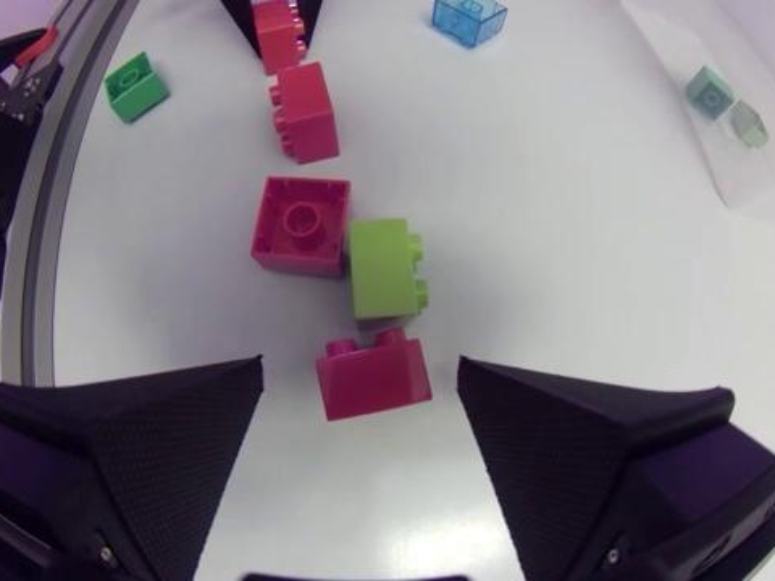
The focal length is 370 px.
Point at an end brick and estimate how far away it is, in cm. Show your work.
Pixel: (372, 375)
Opposite edges: (320, 384), (424, 361)
Apparent size = sqrt((424 - 320)^2 + (384 - 361)^2) = 107 px
Real size: about 3.2 cm
Distance = focal length * real size / apparent size = 370 * 3.2 / 107 = 11.1 cm
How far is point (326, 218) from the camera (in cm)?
13.9
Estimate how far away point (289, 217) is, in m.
0.131
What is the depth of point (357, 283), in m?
0.113
